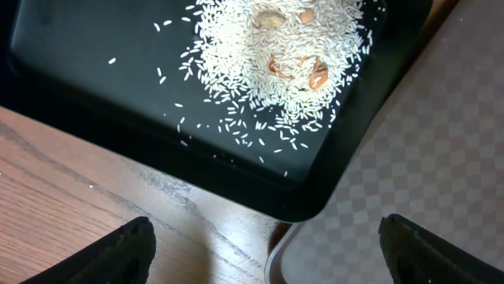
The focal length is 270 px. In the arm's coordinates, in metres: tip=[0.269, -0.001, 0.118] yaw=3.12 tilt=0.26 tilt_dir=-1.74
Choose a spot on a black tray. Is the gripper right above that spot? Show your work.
Black tray: at (84, 25)
Going straight down, the gripper lands at: (258, 146)
Offset right in the image ≈ -0.129 m
Offset up in the image ≈ 0.091 m
Image right, in the arm's axes = (cos(yaw), sin(yaw)) = (cos(3.12), sin(3.12)) = (-1.000, 0.022)
Image up, in the arm's axes = (-sin(yaw), cos(yaw)) = (-0.022, -1.000)
Move = offset right * image right + offset up * image up = -0.129 * (-1.000, 0.022) + 0.091 * (-0.022, -1.000) = (0.127, -0.094) m
Goal = tip + move = (0.269, -0.001) + (0.127, -0.094) = (0.396, -0.095) m
Distance to move = sqrt(0.127^2 + (-0.094)^2) = 0.158 m
Lined up (within 0.02 m)? 0.158 >= 0.02, so no
